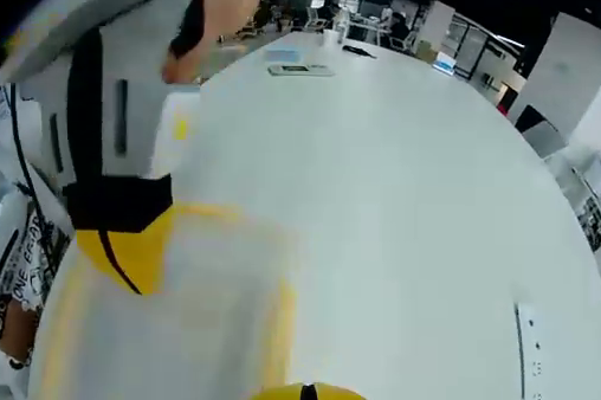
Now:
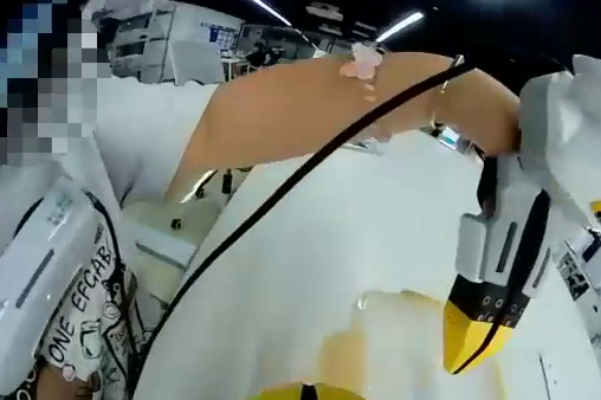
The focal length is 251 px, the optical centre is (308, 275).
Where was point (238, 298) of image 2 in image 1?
hidden
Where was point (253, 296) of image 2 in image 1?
hidden
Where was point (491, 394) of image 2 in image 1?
[389, 349]
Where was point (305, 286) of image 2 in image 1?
hidden
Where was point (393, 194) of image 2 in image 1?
[317, 109]
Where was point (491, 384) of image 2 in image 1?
[394, 333]
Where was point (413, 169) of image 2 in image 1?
[369, 85]
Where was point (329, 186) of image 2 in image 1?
[232, 114]
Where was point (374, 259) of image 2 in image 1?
[243, 176]
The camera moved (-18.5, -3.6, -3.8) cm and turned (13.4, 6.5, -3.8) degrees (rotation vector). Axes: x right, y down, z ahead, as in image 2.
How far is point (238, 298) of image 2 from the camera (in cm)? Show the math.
Match in image 1: hidden, so can't triangulate
Depth by eye ~ 22.6 cm
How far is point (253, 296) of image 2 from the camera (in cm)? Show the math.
Match in image 1: hidden, so can't triangulate
Depth by eye ~ 23.3 cm
